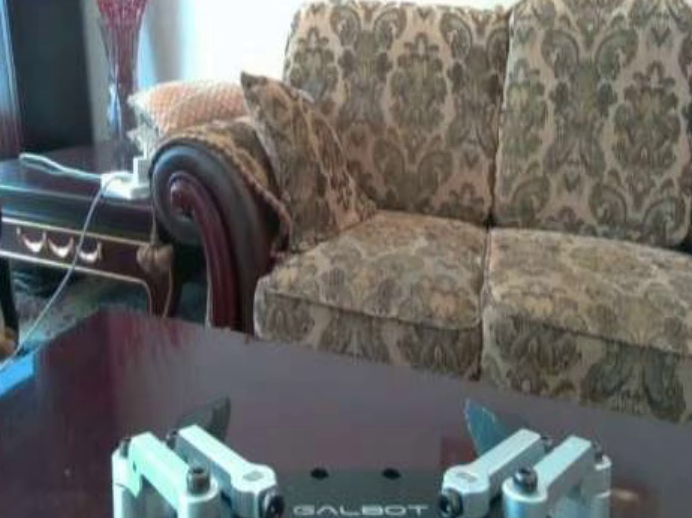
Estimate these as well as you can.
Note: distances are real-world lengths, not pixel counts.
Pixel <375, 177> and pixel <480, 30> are 18 inches apart.
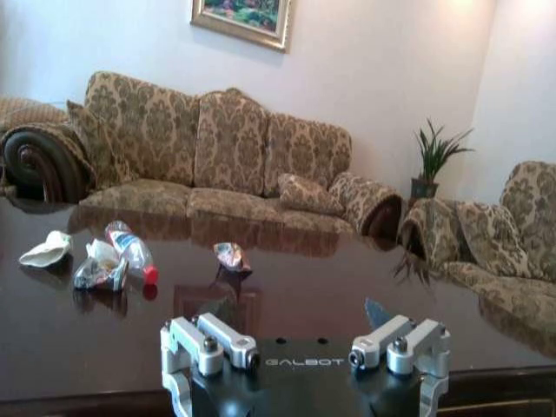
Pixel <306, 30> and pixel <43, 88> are 77 inches apart.
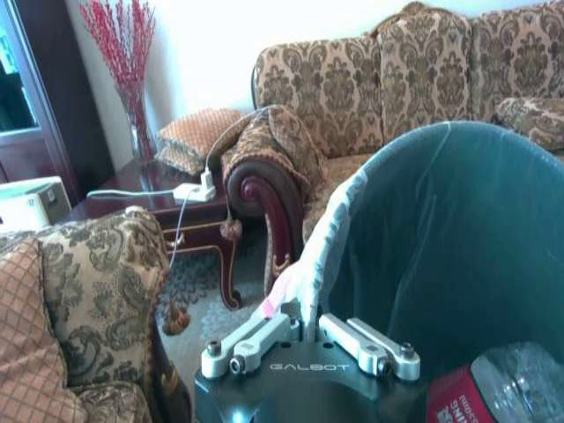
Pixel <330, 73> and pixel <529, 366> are 59 inches apart.
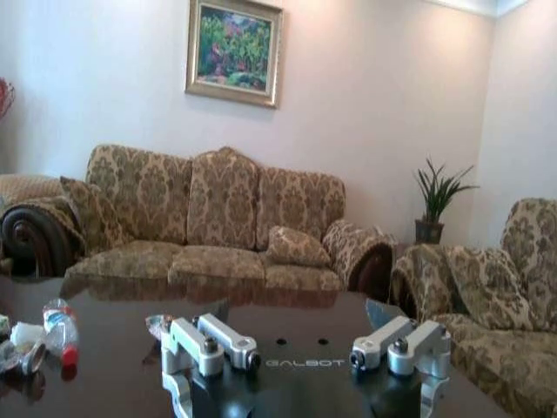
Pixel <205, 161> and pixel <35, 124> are 51 inches apart.
